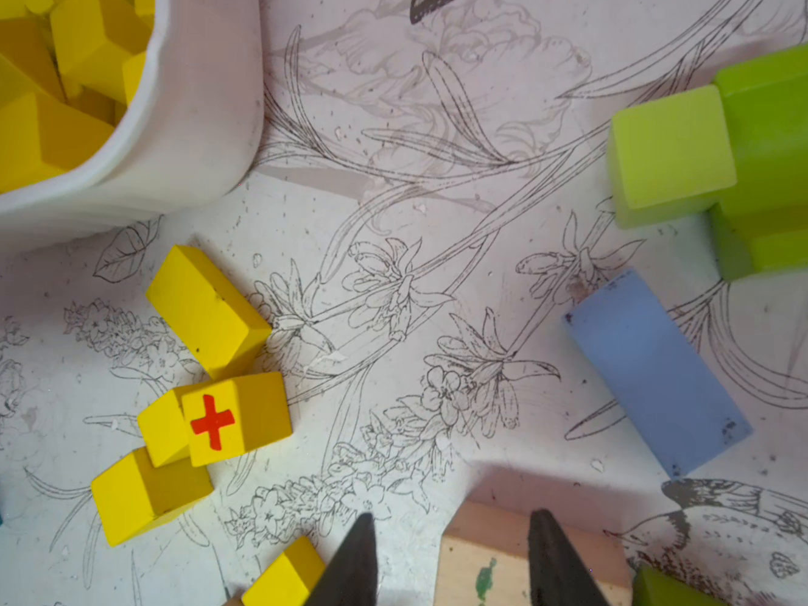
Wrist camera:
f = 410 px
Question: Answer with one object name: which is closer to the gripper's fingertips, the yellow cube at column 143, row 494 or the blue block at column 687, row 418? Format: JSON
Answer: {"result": "blue block"}

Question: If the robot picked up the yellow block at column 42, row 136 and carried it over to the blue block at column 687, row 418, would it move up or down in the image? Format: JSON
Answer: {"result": "down"}

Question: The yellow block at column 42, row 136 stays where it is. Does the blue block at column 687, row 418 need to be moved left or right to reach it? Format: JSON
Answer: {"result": "left"}

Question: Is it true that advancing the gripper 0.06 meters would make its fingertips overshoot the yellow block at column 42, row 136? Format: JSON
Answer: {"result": false}

